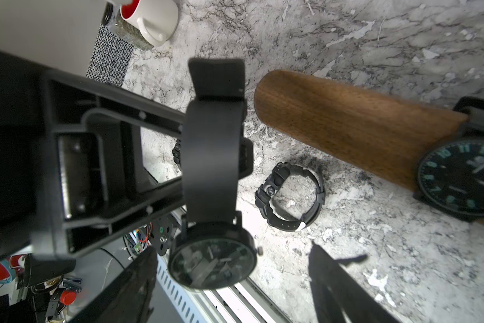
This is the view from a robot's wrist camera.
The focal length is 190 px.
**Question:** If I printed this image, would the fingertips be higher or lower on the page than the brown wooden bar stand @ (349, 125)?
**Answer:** In the image, the fingertips appear lower than the brown wooden bar stand @ (349, 125).

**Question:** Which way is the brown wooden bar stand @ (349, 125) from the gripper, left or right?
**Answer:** Right, I think.

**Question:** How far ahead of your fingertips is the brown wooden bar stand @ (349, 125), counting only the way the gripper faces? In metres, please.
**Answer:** Around 0.065 m to go.

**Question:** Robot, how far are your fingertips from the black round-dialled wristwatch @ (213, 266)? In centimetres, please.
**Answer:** The gap is 1.3 cm.

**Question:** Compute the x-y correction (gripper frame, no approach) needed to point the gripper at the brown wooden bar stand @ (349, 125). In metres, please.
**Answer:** It's 0.082 m right and 0.044 m up.

